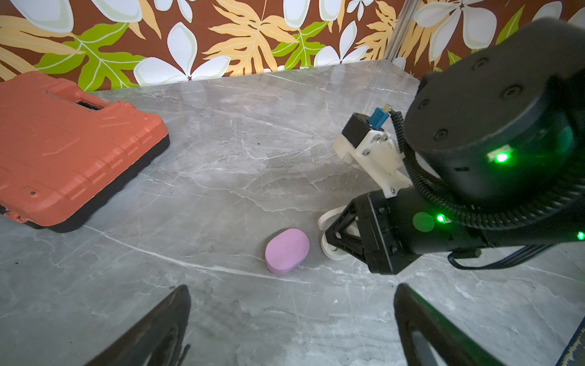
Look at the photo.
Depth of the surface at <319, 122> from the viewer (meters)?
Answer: It's 0.469 meters away.
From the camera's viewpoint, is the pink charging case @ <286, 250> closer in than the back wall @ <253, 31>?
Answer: yes
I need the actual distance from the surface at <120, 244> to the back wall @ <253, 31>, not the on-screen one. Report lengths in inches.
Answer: The distance is about 20.9 inches.
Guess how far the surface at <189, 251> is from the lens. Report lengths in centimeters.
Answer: That's 26.2 centimeters.
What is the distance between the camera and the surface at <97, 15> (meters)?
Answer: About 0.393 meters.
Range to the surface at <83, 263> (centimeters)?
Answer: About 23.9 centimeters from the camera.
